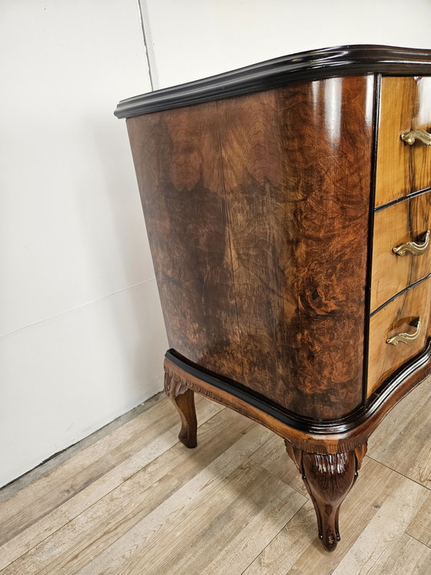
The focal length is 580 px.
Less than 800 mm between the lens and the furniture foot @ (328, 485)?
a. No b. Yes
a
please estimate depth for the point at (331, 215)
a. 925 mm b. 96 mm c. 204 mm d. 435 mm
a
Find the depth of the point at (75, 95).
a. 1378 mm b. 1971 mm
a
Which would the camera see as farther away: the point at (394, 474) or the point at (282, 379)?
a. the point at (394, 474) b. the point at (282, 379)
a
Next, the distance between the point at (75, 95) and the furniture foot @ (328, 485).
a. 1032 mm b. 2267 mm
a
